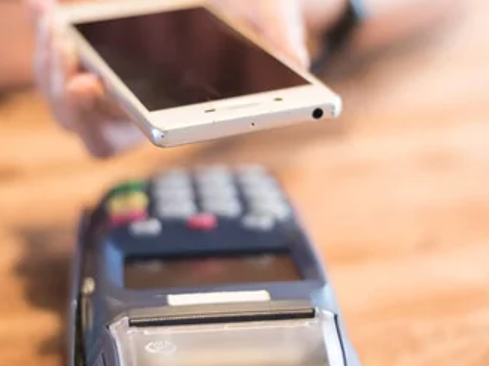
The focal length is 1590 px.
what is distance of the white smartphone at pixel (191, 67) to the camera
658 mm

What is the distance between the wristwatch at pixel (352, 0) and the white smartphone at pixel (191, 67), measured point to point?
219 mm

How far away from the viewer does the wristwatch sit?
855 mm

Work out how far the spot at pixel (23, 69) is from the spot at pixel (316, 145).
167 mm

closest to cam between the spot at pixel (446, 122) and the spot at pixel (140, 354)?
the spot at pixel (140, 354)

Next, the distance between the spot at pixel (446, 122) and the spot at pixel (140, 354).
326 mm

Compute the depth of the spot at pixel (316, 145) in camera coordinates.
807 mm

